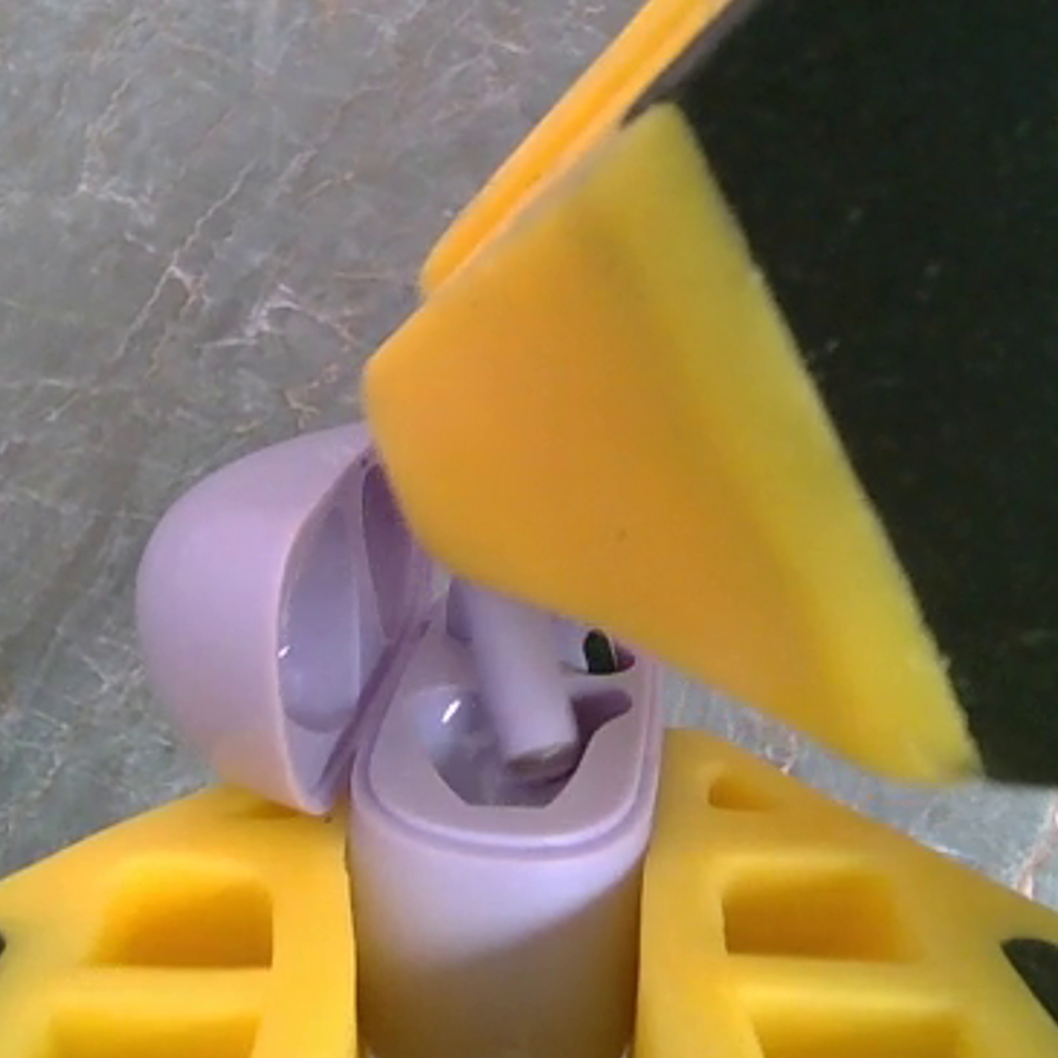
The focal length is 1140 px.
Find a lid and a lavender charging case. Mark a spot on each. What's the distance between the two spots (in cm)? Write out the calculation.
Lid: pixel (285, 578), depth ≈ 7.0 cm
Lavender charging case: pixel (526, 946), depth ≈ 6.8 cm
Gap in the image plane ≈ 2.6 cm
Depth gap = 7.0 − 6.8 = 0.2 cm
Total distance = √(gap in the image plane² + depth gap²) = √(2.6² + 0.2²) = 2.6 cm
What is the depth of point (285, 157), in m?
0.39
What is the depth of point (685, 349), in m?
0.05
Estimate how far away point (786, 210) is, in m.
0.04
